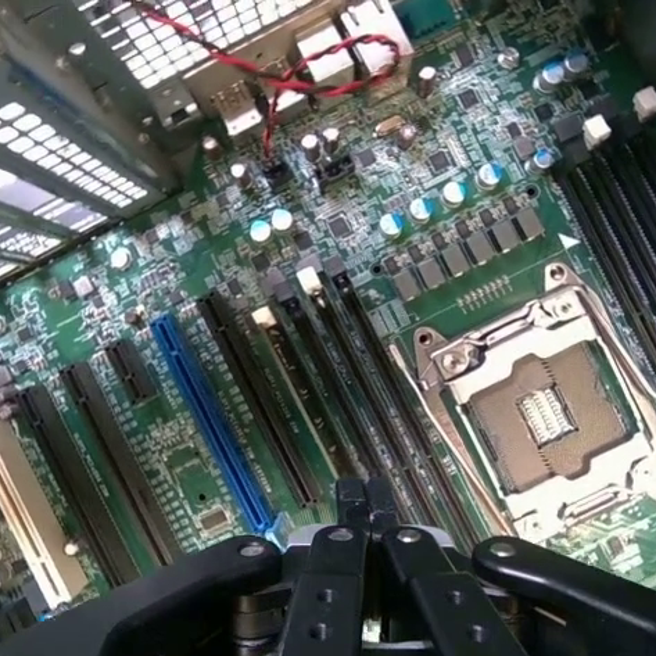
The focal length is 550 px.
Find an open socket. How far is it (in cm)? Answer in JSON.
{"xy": [544, 418], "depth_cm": 20.7}
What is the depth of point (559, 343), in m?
0.200
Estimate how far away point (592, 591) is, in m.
0.088
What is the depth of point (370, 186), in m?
0.212
